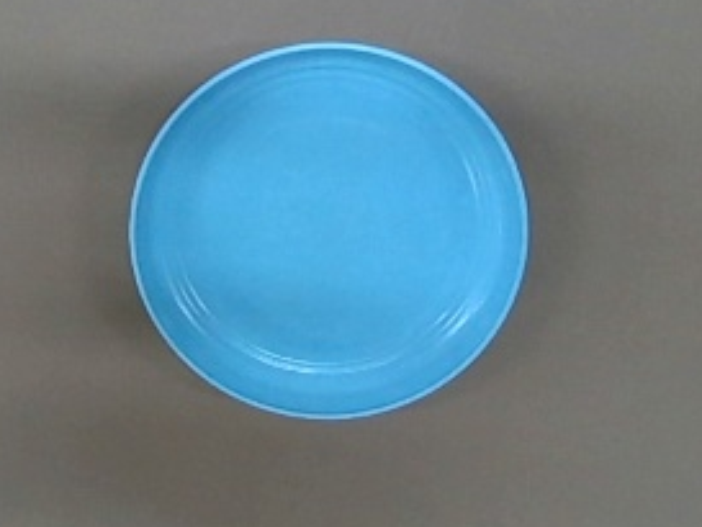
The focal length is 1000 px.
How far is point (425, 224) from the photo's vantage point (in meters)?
0.519

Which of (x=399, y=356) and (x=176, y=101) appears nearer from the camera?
(x=176, y=101)

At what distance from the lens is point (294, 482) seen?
57.4 centimetres

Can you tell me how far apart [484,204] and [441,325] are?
69 millimetres

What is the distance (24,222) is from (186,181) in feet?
0.300

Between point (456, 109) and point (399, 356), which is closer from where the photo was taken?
point (456, 109)

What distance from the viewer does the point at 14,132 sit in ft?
1.621

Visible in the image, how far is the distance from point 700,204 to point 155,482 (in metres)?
0.331

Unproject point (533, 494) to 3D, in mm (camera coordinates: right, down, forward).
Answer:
(102, 132, 585)

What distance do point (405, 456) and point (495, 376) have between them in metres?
0.069

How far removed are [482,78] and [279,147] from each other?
105 millimetres

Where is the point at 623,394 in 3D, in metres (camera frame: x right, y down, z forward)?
(0.146, 0.072, 0.566)

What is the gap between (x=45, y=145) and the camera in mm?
497

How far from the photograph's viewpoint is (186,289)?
52.0cm

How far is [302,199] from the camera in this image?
0.511 meters

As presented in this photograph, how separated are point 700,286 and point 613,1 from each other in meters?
0.158

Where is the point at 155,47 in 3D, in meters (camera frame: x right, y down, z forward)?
(-0.097, -0.107, 0.484)

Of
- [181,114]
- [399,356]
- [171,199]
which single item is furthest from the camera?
[399,356]

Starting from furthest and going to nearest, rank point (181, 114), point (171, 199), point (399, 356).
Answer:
point (399, 356) → point (171, 199) → point (181, 114)

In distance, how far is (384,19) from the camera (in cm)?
48.7

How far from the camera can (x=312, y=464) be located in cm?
57.1

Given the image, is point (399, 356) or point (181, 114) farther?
point (399, 356)

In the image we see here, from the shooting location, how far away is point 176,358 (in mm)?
542
